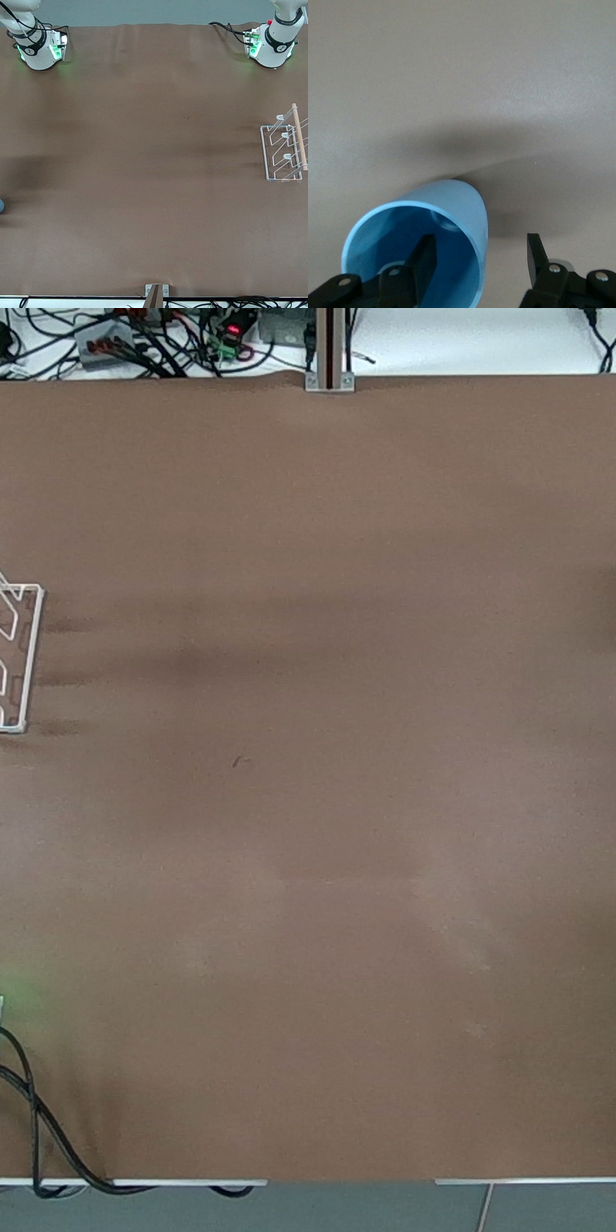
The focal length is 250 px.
Q: I'm teleoperating. How do I nudge the gripper in its own frame to get to the cup at (458,260)? No need to be exact.
A: Left 2 centimetres / down 3 centimetres / forward 3 centimetres
